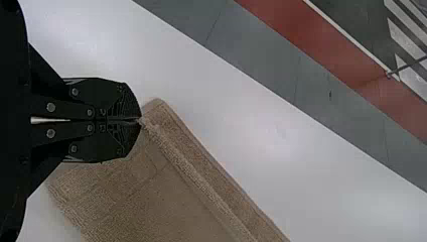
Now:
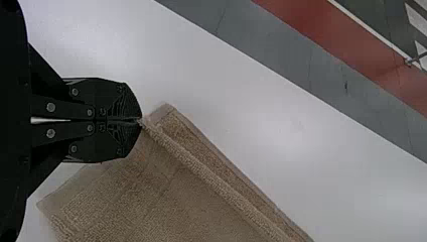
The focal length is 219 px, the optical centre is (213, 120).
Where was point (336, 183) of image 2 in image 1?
[310, 185]
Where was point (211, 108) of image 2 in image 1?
[204, 117]
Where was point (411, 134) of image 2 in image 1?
[388, 142]
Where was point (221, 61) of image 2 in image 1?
[213, 74]
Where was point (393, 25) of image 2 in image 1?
[376, 39]
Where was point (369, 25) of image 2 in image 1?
[354, 38]
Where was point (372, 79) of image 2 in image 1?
[354, 89]
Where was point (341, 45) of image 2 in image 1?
[328, 56]
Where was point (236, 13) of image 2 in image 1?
[228, 20]
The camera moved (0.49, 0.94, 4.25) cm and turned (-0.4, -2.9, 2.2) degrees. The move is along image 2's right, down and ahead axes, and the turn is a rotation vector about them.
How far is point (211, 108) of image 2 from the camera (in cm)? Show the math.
Match in image 1: (204, 117)
Lens distortion: small
Without the rotation = (204, 117) rotated by (0.4, 2.9, -2.2) degrees = (215, 116)
Disparity in y = 116 - 108 = 8 px, too small to triangulate
Estimated depth ~ 29.6 cm
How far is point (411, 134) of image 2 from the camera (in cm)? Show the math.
Match in image 1: (388, 142)
Lens distortion: small
Without the rotation = (388, 142) rotated by (0.4, 2.9, -2.2) degrees = (408, 134)
Disparity in x = 408 - 411 = -3 px, too small to triangulate
Estimated depth ~ 208.1 cm
